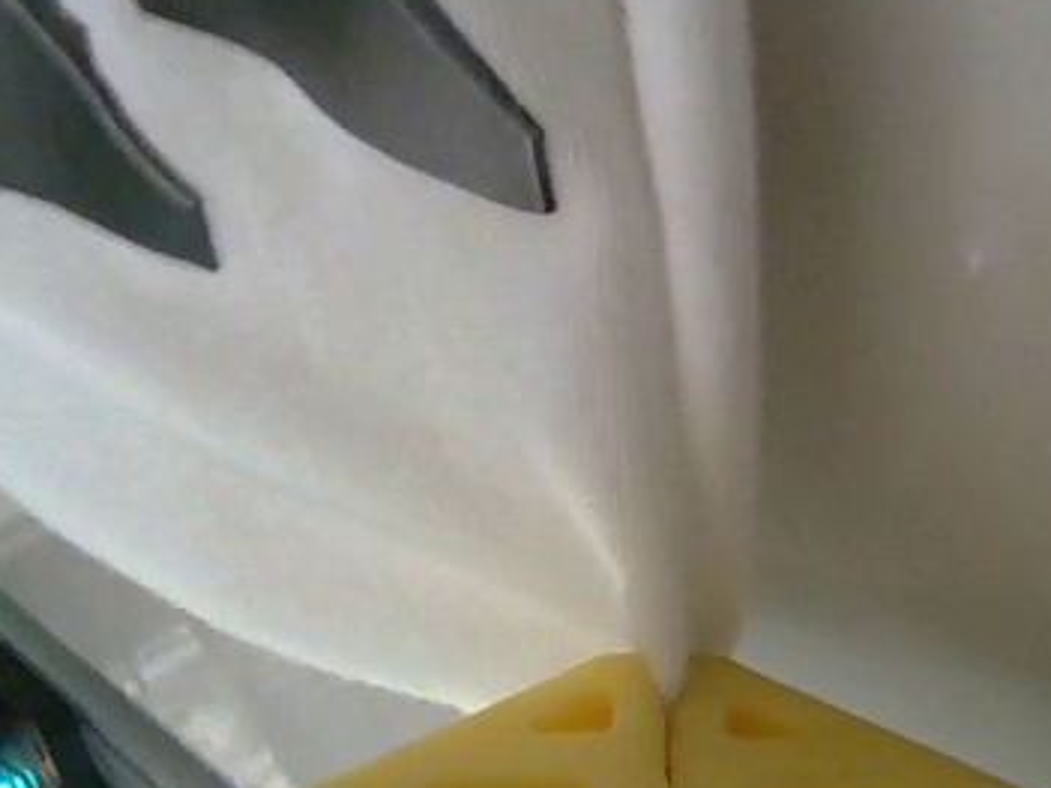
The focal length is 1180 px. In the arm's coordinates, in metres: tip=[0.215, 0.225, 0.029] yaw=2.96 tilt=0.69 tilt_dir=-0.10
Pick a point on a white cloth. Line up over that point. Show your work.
White cloth: pixel (435, 444)
Going straight down, the gripper lands at: (782, 613)
Offset right in the picture ≈ -0.033 m
Offset up in the picture ≈ 0.008 m
Picture right, in the arm's axes = (cos(yaw), sin(yaw)) = (cos(2.96), sin(2.96)) = (-0.984, 0.181)
Picture up, in the arm's axes = (-sin(yaw), cos(yaw)) = (-0.181, -0.984)
Move = offset right × picture right + offset up × picture up = -0.033 × (-0.984, 0.181) + 0.008 × (-0.181, -0.984) = (0.031, -0.014) m
Target = tip + move = (0.215, 0.225) + (0.031, -0.014) = (0.246, 0.211) m
Distance to move = √(0.031² + (-0.014)²) = 0.034 m
Lined up to begin with (within 0.02 m)? 0.034 ≥ 0.02, so no
